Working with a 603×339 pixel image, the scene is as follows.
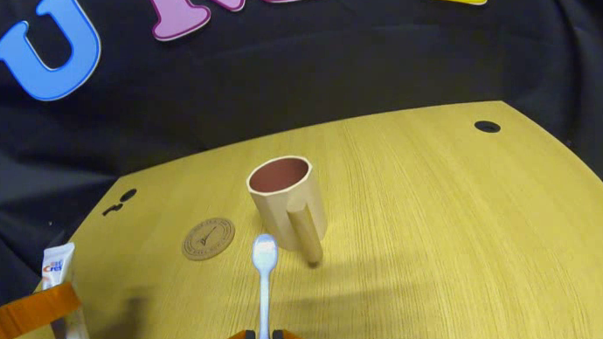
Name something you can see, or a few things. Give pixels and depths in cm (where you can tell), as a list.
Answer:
- slim pale blue toothbrush [264,276]
- yellow wood-grain desktop [486,259]: 23.0 cm
- round brown cork coaster [208,238]: 38.7 cm
- stubby side handle [305,236]: 25.4 cm

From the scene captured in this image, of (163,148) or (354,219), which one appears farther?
(163,148)

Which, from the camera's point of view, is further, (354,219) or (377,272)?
(354,219)

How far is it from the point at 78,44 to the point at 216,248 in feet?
1.832

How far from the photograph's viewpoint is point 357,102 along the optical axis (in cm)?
56.9

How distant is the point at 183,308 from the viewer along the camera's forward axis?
27.3 centimetres

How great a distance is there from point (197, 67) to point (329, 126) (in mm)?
303

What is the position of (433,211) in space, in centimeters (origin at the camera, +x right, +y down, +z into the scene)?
(16.2, 5.0, 31.2)

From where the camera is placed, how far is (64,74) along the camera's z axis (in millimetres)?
429

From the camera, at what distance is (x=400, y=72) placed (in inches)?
20.14

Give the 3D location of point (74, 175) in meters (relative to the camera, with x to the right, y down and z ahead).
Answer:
(-0.669, -0.012, 0.644)

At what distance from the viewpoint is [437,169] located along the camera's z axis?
379 mm

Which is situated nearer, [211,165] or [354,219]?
[354,219]

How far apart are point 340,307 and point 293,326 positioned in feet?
0.164

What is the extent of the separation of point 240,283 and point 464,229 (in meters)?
0.268

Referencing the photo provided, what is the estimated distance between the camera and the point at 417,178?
375 millimetres

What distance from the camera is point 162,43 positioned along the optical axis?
0.443 meters

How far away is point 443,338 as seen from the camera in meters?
0.174
